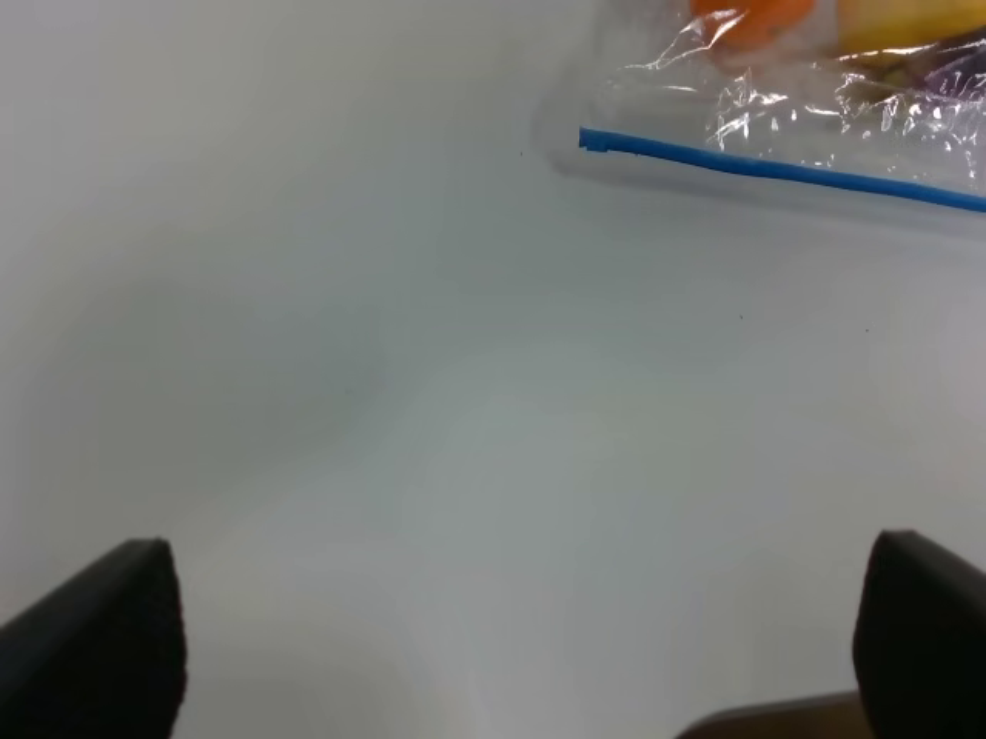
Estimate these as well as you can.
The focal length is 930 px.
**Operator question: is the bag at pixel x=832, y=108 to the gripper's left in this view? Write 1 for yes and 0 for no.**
0

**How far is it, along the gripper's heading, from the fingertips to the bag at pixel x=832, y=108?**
The fingertips would draw even with the bag at pixel x=832, y=108 after a forward move of 15.4 inches.

